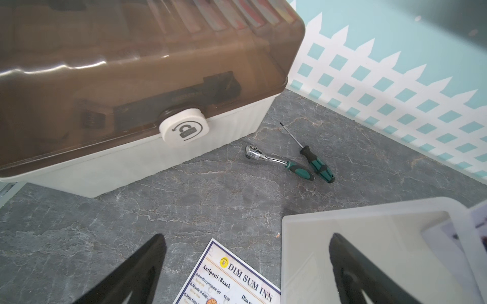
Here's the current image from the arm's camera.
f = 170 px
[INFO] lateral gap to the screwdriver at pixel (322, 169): 16 cm right
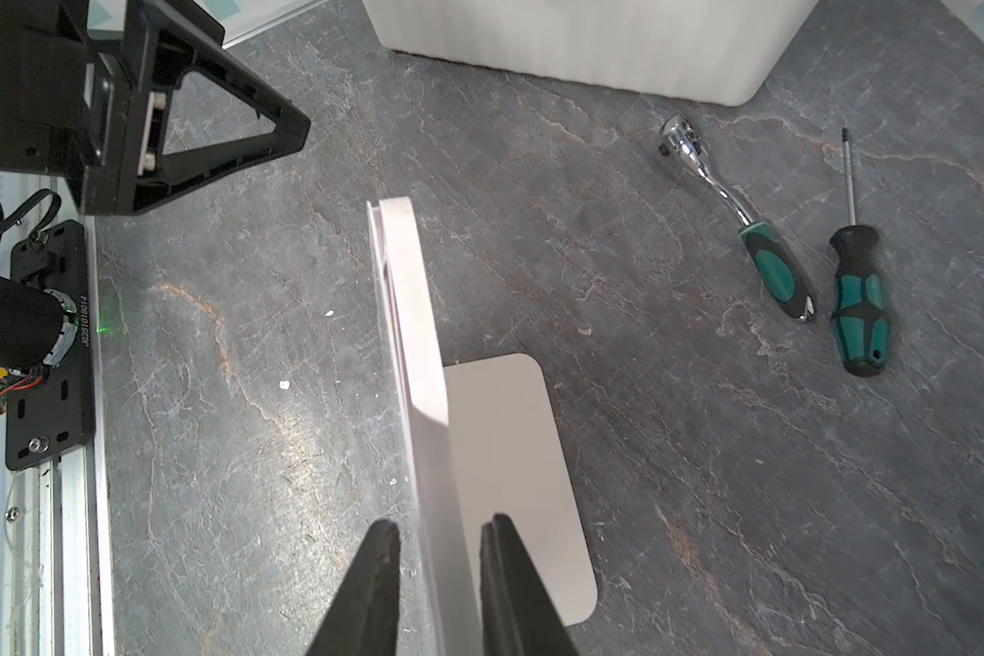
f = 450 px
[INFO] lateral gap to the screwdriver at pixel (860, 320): 25 cm right
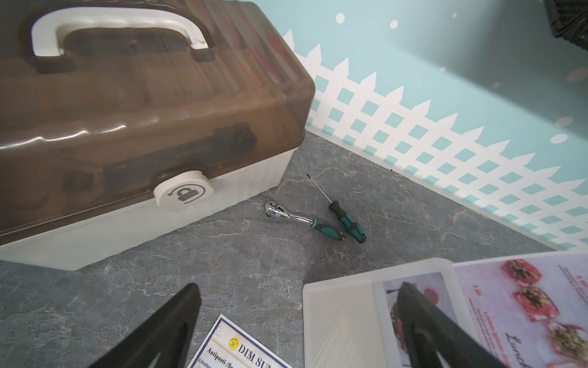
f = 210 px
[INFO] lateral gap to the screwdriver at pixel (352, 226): 10 cm right
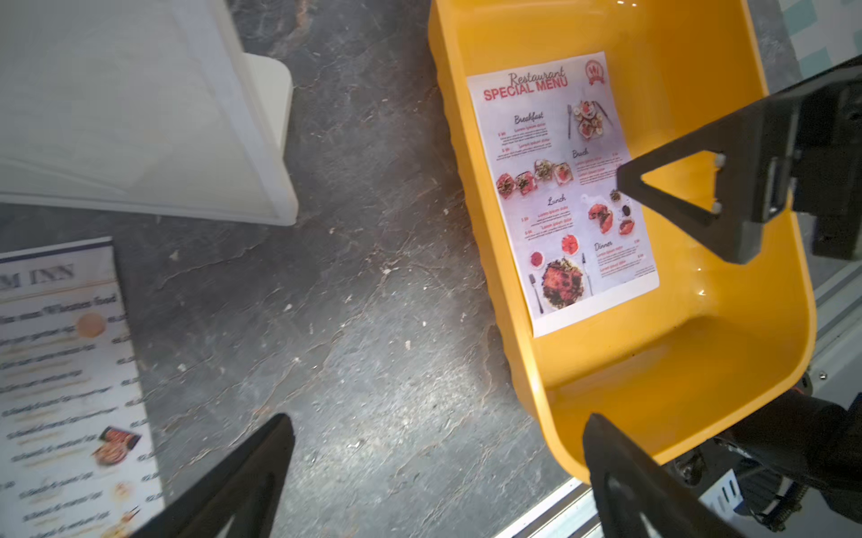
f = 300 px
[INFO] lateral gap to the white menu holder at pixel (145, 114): 11 cm left
